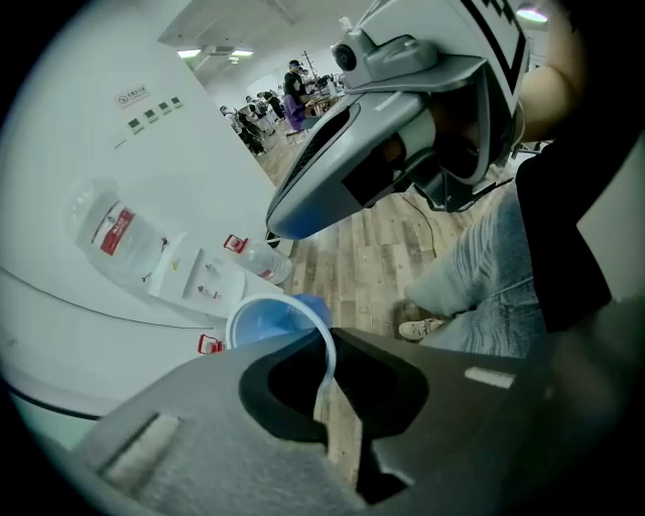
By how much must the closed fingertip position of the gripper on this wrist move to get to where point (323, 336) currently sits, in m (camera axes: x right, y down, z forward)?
(-0.009, 0.000, -0.016)

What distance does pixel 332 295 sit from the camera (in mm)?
1087

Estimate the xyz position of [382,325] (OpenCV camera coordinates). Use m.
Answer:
(0.362, 0.437, 0.873)

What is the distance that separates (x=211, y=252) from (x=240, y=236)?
1.840 feet

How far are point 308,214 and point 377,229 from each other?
1247 mm

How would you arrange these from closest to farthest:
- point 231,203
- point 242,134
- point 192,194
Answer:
1. point 192,194
2. point 231,203
3. point 242,134

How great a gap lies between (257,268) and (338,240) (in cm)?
69.5

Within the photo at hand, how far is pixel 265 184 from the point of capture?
63.29 inches

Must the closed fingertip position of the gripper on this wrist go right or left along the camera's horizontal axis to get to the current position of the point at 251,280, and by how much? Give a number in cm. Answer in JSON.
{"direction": "left", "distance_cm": 46.7}

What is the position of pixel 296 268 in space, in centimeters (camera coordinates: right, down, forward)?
(-24.6, 11.4, 131.7)

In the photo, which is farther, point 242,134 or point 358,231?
point 242,134

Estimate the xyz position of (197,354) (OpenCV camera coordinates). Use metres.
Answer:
(-0.776, 0.601, 0.664)

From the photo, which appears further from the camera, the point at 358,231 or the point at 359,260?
the point at 358,231

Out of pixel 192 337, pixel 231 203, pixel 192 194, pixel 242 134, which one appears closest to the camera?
pixel 192 337

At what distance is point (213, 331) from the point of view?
0.81 meters

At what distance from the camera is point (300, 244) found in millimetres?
1441

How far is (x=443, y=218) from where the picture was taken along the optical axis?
1.04m

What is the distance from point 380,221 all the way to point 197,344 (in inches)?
63.30

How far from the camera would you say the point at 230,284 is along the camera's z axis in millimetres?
772

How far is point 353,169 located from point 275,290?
1175 mm

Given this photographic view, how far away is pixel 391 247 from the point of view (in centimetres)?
110.2

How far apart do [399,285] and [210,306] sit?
111.2cm

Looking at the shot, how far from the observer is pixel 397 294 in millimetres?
928

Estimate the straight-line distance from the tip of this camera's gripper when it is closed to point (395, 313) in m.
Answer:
0.94

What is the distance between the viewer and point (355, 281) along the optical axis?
107.6 centimetres

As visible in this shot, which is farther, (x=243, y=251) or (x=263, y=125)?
(x=263, y=125)

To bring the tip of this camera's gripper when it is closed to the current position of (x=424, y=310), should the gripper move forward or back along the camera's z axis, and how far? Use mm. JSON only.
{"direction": "forward", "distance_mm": 706}
